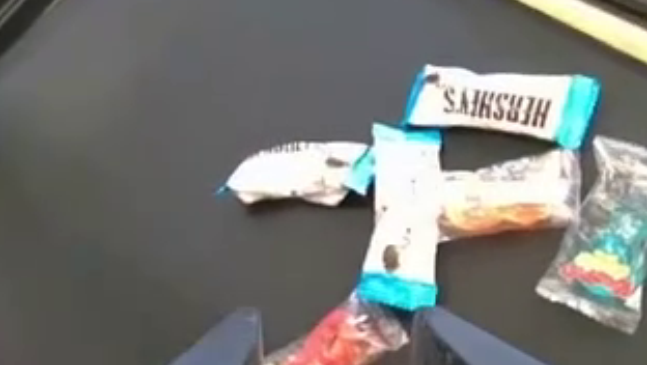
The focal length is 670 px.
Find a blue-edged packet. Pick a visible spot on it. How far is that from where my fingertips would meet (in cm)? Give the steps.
Where the fingertips would meet: at (347, 334), depth ~ 10.9 cm
Blue-edged packet: at (540, 106), depth ~ 30.1 cm
Ahead = object depth - fingertip depth = 30.1 - 10.9 = 19.2 cm
Right of the fingertips ~ 10.5 cm
Down from the fingertips ~ -7.0 cm
Straight-line distance = sqrt(ahead**2 + right**2 + down**2) = sqrt(19.2**2 + 10.5**2 + (-7.0)**2) = 23.0 cm
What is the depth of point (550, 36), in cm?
33.0
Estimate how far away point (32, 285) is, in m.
0.430
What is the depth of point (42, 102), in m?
0.512
